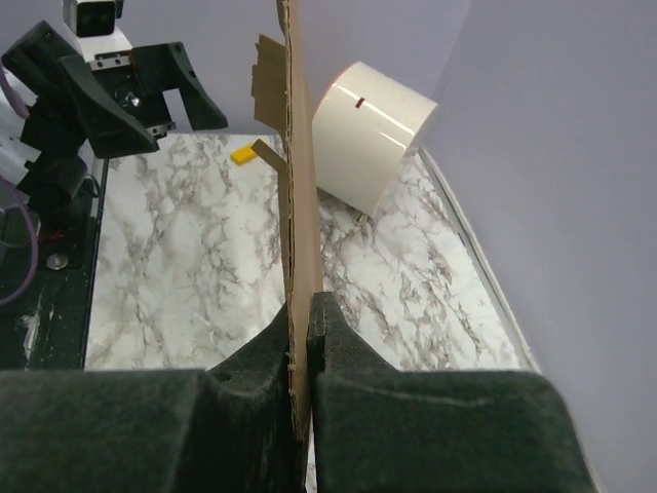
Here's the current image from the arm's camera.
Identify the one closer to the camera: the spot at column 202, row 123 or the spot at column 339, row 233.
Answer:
the spot at column 202, row 123
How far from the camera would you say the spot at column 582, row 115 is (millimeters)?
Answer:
about 626mm
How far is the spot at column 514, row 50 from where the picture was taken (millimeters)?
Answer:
about 749mm
